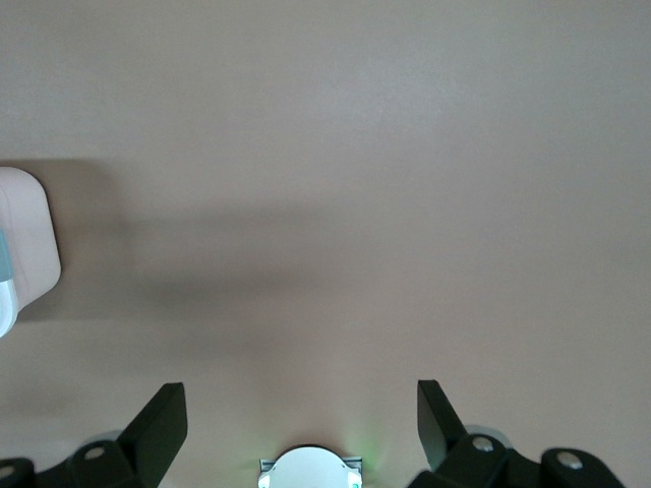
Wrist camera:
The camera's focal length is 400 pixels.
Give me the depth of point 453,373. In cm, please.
67.3 centimetres
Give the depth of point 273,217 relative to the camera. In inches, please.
23.7 inches
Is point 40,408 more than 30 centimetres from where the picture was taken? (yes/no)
yes
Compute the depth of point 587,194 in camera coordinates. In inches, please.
23.4 inches
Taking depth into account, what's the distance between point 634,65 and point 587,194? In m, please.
0.185 metres
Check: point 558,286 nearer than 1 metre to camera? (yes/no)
yes
